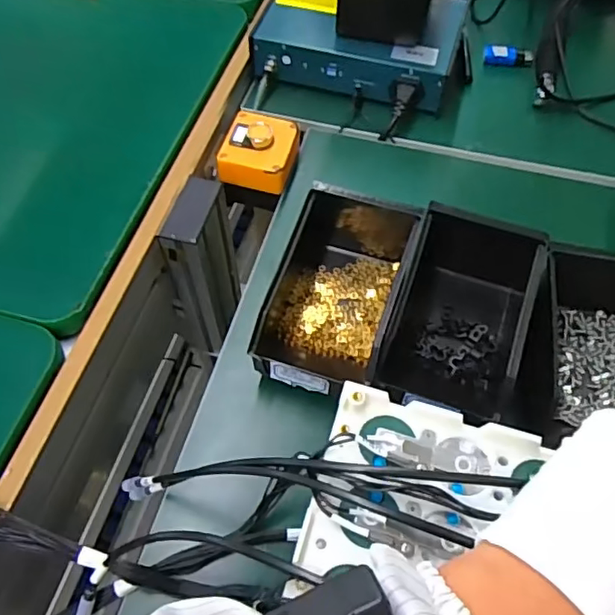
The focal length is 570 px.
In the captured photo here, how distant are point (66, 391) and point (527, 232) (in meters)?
0.409

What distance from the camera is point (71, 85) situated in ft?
2.436

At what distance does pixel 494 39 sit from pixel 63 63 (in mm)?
575

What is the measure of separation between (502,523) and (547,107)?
595mm

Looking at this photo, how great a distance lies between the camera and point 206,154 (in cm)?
62.2

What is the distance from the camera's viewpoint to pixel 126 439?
819mm

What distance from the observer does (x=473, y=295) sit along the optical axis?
0.551 meters

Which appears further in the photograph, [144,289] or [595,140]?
[595,140]

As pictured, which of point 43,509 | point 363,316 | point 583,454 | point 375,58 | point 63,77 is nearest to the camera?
point 583,454

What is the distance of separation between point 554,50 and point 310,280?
453 millimetres

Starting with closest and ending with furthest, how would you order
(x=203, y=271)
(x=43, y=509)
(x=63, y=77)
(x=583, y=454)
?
1. (x=583, y=454)
2. (x=43, y=509)
3. (x=203, y=271)
4. (x=63, y=77)

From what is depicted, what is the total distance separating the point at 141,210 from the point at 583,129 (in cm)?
51.3

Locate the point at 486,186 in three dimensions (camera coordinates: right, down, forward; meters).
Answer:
(0.194, -0.131, 0.627)

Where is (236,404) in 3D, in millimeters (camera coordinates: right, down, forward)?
(-62, 85, 490)

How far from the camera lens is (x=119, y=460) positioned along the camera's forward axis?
0.803 metres

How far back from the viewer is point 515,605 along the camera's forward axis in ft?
0.713

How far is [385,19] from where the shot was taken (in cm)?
71.8

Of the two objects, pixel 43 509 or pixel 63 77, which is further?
pixel 63 77

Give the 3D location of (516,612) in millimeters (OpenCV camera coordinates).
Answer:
(79, 116, 216)

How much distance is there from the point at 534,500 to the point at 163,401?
689 mm

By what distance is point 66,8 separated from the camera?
743 mm

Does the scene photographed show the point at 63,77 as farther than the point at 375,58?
Yes

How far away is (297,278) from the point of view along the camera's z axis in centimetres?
55.1
